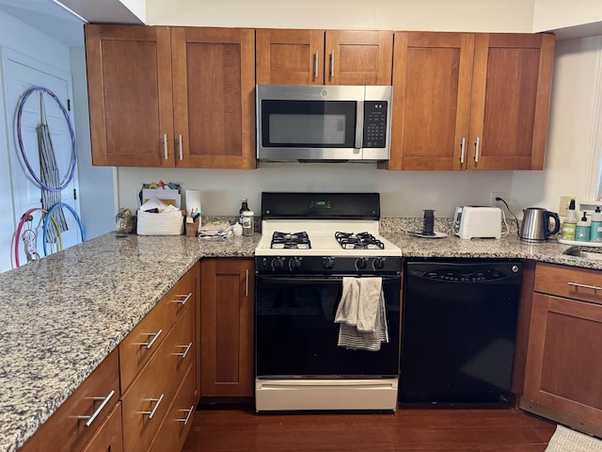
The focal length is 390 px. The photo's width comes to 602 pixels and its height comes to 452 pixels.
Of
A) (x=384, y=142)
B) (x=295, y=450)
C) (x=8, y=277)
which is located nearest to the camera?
(x=8, y=277)

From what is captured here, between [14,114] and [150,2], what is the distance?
1.88 metres

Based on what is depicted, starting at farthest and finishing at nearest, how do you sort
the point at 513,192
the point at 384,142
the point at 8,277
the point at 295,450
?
the point at 513,192 → the point at 384,142 → the point at 295,450 → the point at 8,277

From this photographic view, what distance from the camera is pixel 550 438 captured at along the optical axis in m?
1.96

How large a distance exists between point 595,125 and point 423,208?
1107 mm

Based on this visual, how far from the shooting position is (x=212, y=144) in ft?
7.36

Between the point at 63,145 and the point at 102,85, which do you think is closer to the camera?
the point at 102,85

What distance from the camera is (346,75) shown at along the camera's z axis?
7.21 ft

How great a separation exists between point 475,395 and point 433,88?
179 centimetres

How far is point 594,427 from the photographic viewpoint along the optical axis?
1977 mm

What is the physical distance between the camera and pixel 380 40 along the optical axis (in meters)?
2.17

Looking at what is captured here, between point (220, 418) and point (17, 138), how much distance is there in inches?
114

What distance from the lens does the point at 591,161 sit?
7.75ft

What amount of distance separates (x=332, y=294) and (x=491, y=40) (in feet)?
5.60

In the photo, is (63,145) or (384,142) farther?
(63,145)

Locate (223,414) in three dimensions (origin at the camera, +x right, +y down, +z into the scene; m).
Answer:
(-0.43, 1.04, 2.12)

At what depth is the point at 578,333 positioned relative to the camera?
1.93m

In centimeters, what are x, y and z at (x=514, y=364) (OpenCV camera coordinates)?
(119, 77, 215)

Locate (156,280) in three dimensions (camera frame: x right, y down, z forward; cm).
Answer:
(-54, 20, 144)

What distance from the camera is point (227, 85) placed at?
2.20 m

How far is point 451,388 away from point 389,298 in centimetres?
65

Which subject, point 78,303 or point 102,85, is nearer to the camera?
point 78,303

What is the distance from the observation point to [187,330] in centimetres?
182
